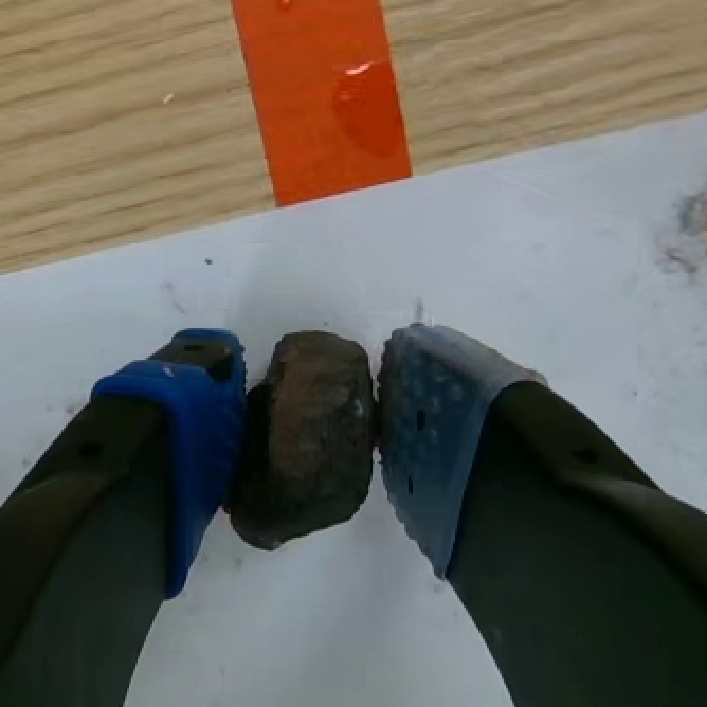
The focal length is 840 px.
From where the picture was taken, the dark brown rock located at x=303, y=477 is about 13.1 centimetres away.
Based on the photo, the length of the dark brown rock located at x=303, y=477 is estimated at 3.4 centimetres.
